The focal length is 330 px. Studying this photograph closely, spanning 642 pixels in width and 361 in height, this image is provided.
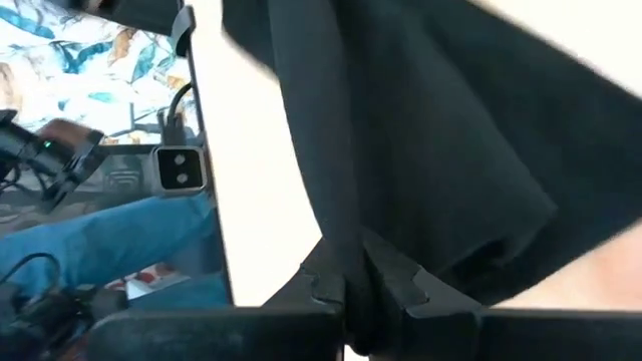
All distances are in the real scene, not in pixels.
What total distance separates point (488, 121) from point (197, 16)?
1.011 ft

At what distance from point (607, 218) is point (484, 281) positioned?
0.050 meters

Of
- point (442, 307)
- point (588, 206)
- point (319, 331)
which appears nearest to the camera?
point (319, 331)

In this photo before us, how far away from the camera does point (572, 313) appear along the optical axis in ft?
0.117

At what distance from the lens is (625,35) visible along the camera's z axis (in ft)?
0.331

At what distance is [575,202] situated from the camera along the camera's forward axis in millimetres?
115

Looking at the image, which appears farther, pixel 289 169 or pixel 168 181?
pixel 168 181

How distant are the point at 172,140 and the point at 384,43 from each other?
0.233 metres

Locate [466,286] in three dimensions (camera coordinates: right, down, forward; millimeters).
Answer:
(62, 44, 138)

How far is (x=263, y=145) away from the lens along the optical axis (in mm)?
253

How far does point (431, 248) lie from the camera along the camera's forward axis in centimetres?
14.5

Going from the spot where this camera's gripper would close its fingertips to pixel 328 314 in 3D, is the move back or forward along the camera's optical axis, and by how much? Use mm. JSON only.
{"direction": "back", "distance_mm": 75}

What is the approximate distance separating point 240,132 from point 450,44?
0.186m

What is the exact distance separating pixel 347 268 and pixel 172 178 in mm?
267

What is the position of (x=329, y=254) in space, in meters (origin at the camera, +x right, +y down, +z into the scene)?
(0.002, 0.018, 0.081)

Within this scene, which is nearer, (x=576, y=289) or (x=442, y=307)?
(x=442, y=307)

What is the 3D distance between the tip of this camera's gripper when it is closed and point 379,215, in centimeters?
4.9

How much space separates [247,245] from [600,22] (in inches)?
10.28

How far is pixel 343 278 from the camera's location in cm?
6.8

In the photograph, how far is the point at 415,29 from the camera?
152 millimetres

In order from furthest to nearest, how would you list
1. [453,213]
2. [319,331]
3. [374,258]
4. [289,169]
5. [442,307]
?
[289,169]
[453,213]
[374,258]
[442,307]
[319,331]

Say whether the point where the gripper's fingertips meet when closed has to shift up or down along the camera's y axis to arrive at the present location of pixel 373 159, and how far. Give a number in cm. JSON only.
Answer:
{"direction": "up", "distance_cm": 3.0}

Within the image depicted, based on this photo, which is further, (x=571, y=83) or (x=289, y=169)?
(x=289, y=169)

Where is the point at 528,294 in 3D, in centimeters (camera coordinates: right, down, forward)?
(8.3, 4.5, 12.9)

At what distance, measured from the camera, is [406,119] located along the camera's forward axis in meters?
0.156

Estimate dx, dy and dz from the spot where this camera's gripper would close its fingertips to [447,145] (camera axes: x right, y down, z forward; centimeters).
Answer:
(4.5, -3.5, 3.5)

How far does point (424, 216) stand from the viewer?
5.84 inches
